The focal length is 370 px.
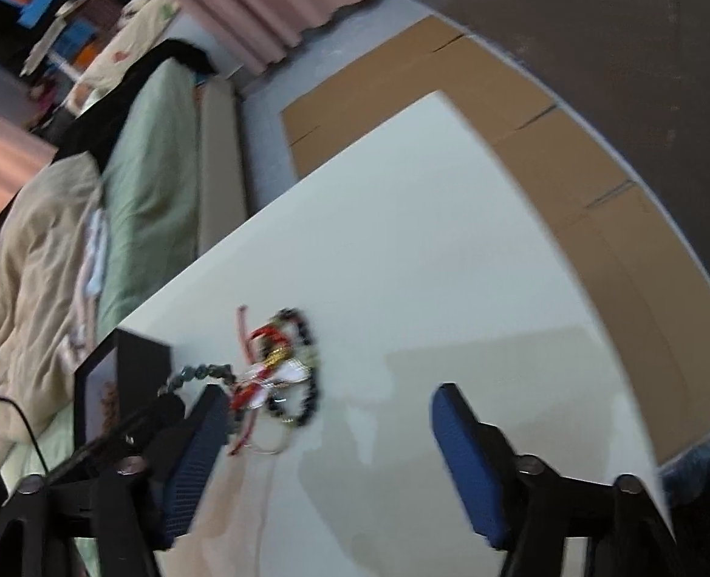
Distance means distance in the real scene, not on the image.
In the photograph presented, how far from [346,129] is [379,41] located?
1.476ft

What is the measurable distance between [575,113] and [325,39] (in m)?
1.13

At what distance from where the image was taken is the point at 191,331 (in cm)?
30.3

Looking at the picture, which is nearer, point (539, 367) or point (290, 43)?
point (539, 367)

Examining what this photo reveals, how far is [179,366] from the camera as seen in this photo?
29.5cm

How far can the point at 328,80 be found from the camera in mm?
1175

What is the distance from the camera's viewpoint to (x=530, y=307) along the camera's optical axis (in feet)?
0.55

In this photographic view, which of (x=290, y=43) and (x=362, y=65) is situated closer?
(x=362, y=65)

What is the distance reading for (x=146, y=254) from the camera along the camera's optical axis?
54.0cm

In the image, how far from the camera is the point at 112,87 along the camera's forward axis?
120.7 cm

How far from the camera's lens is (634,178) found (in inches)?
21.26

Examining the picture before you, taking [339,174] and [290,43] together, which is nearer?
[339,174]

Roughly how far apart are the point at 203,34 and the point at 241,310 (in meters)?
1.50

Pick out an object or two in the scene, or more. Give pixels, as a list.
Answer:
- lifted bracelet (201, 372)

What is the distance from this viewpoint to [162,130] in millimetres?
747

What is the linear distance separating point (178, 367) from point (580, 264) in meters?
0.61

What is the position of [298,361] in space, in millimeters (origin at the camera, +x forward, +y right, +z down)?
(231, -35, 46)

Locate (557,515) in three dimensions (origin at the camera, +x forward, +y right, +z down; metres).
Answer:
(0.057, 0.042, 0.045)
